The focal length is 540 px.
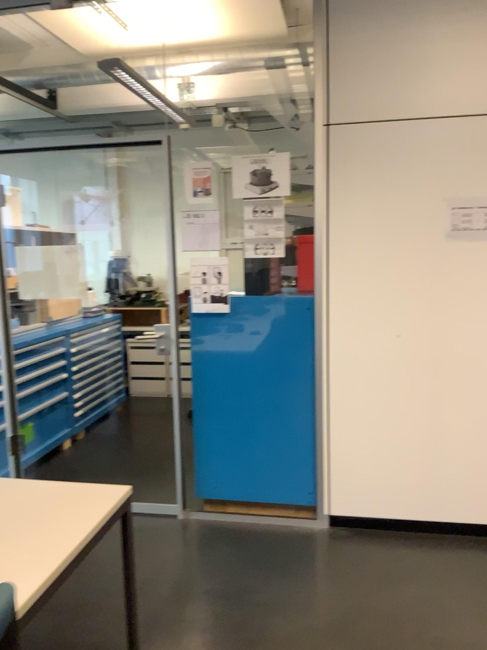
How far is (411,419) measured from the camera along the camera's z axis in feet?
9.15

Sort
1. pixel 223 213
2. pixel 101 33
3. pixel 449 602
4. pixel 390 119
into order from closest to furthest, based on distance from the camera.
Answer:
pixel 449 602
pixel 390 119
pixel 223 213
pixel 101 33

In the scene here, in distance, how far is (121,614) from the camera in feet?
7.34

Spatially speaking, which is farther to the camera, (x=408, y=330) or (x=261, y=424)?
(x=261, y=424)

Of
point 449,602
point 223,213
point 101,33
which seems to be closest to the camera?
point 449,602

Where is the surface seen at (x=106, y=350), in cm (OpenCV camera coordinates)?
(-127, 25, 500)

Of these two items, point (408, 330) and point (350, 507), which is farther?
point (350, 507)

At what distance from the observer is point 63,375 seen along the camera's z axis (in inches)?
164

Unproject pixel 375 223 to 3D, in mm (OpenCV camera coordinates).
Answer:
(651, -495, 2695)

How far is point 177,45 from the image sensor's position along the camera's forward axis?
4.43m

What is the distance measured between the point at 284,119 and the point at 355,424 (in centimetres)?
191

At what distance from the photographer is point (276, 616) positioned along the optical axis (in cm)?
220

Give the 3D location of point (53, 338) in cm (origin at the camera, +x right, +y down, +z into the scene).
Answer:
(-141, 11, 400)

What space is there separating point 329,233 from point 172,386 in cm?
117

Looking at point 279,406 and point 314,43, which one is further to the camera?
point 279,406

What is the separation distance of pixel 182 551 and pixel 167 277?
140 cm

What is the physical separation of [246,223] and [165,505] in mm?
1689

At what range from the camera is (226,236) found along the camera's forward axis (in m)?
2.86

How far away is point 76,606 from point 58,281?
1.67 m

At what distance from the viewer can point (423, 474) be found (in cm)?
281

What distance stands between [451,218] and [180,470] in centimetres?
196

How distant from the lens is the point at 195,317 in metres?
2.96

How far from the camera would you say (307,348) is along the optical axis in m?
2.87
